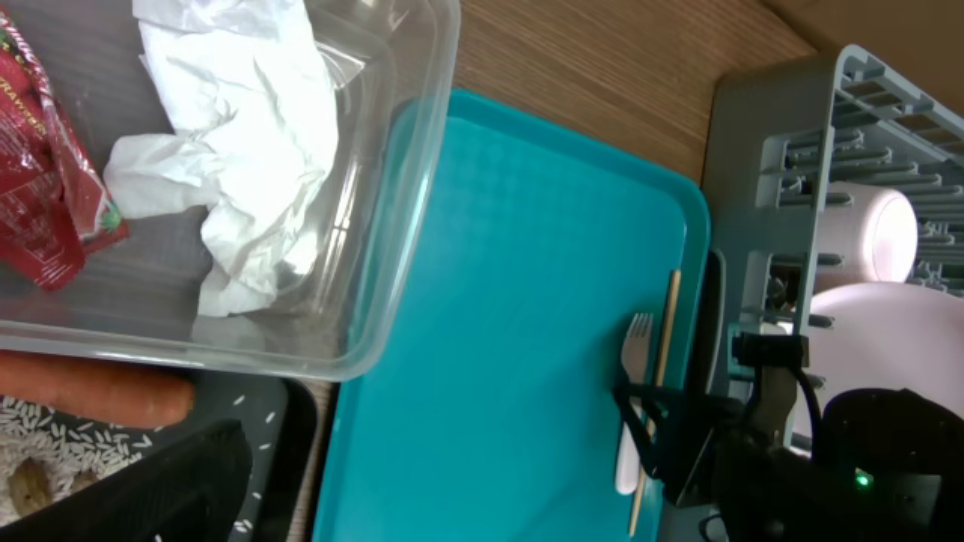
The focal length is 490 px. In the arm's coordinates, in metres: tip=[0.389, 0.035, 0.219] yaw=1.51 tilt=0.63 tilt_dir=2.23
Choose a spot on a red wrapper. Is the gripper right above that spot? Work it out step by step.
Red wrapper: pixel (62, 223)
Spot straight below the gripper: (301, 309)
Gap right in the picture ≈ -0.105 m
Gap up in the picture ≈ 0.048 m
Picture right, in the arm's axes = (cos(yaw), sin(yaw)) = (cos(1.51), sin(1.51)) = (0.061, 0.998)
Picture up, in the arm's axes = (-sin(yaw), cos(yaw)) = (-0.998, 0.061)
Move = gap right * picture right + gap up * picture up = -0.105 * (0.061, 0.998) + 0.048 * (-0.998, 0.061) = (-0.054, -0.102) m
Target = tip + move = (0.389, 0.035) + (-0.054, -0.102) = (0.335, -0.067) m
Length of the move = sqrt((-0.054)^2 + (-0.102)^2) = 0.115 m
Lined up (within 0.02 m)? 0.115 >= 0.02, so no
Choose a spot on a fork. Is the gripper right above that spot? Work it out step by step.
Fork: pixel (640, 325)
Spot straight below the gripper: (301, 309)
Gap right in the picture ≈ 0.279 m
Gap up in the picture ≈ -0.028 m
Picture right, in the arm's axes = (cos(yaw), sin(yaw)) = (cos(1.51), sin(1.51)) = (0.061, 0.998)
Picture up, in the arm's axes = (-sin(yaw), cos(yaw)) = (-0.998, 0.061)
Move = gap right * picture right + gap up * picture up = 0.279 * (0.061, 0.998) + (-0.028) * (-0.998, 0.061) = (0.045, 0.277) m
Target = tip + move = (0.389, 0.035) + (0.045, 0.277) = (0.434, 0.312) m
Length of the move = sqrt(0.045^2 + 0.277^2) = 0.281 m
Lined up (within 0.02 m)? 0.281 >= 0.02, so no
